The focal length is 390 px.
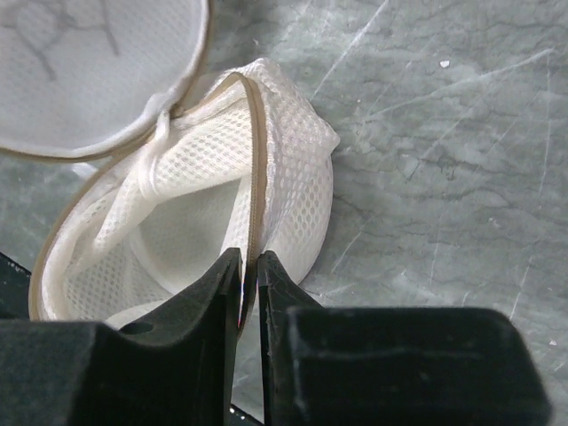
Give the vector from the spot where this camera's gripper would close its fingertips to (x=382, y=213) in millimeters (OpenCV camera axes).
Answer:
(70, -18, 77)

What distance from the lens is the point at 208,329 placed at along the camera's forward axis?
3.20 inches

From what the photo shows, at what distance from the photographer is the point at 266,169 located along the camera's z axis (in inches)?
5.87

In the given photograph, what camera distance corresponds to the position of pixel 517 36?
195 mm

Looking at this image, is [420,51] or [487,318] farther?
[420,51]

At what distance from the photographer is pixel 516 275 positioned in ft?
0.661

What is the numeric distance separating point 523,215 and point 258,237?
5.60 inches

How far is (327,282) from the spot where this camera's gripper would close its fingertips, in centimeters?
10.3

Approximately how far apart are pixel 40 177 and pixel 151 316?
331 millimetres

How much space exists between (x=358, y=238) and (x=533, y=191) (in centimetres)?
9.1

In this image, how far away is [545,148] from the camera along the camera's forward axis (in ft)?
0.636

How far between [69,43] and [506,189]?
0.793 ft

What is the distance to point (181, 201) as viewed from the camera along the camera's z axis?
0.817ft

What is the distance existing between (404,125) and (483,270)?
0.289 ft

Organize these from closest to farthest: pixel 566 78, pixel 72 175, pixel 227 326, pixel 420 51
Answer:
pixel 227 326 → pixel 566 78 → pixel 420 51 → pixel 72 175

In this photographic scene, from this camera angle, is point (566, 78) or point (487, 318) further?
point (566, 78)

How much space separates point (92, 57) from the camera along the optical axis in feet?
0.685

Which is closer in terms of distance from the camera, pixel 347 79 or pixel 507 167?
pixel 507 167

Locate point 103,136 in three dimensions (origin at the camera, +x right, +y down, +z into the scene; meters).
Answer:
(-0.105, -0.045, 0.217)

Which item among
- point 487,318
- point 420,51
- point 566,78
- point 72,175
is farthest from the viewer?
point 72,175

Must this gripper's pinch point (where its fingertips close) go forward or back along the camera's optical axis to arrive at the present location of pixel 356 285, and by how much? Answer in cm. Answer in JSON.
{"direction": "forward", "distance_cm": 8.5}

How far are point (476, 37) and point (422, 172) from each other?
7.4cm

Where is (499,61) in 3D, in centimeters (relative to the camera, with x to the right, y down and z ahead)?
(10.9, -7.7, 19.9)

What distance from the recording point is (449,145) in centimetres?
21.0

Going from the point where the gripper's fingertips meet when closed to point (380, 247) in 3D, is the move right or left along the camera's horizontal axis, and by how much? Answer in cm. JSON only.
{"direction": "right", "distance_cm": 6.9}

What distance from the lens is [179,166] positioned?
0.202 meters

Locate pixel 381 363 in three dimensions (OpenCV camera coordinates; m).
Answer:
(0.008, 0.012, 0.032)
